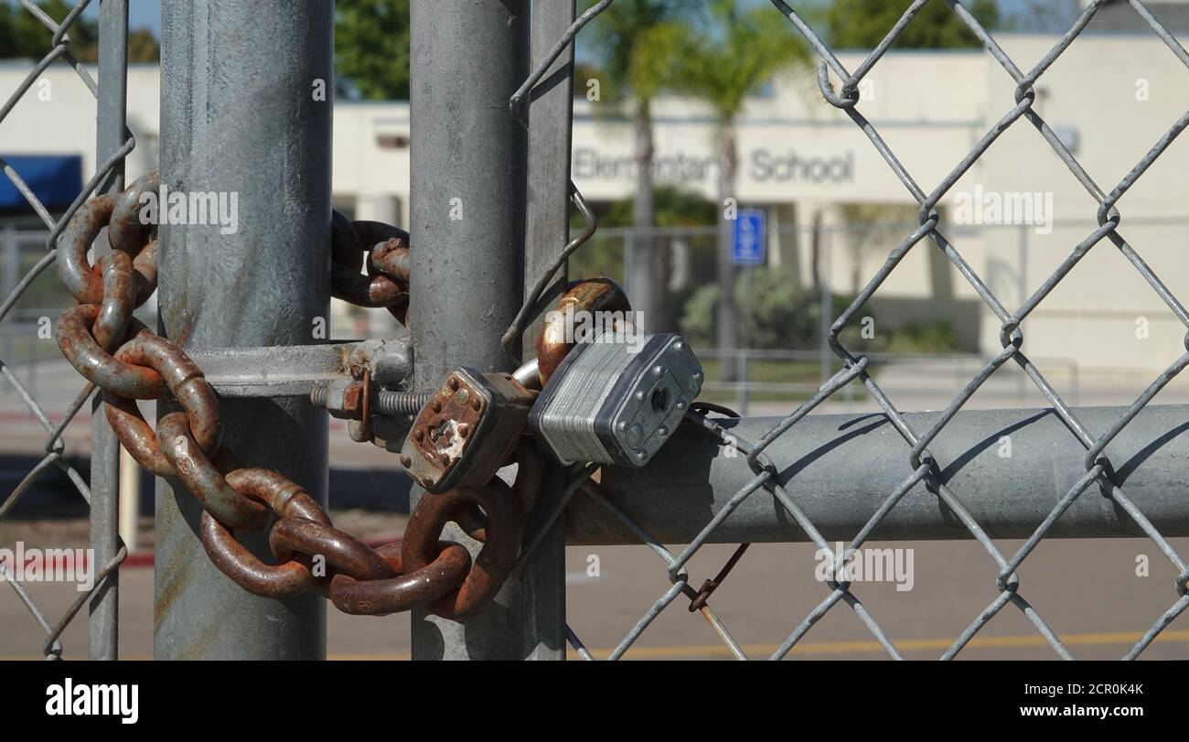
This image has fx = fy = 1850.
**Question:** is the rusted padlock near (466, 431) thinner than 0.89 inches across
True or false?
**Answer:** False

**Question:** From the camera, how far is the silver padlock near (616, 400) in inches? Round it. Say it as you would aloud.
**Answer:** Twenty-seven inches

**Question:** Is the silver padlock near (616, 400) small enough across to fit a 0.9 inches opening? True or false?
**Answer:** False

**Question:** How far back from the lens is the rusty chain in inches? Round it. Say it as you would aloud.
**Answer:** Twenty-eight inches

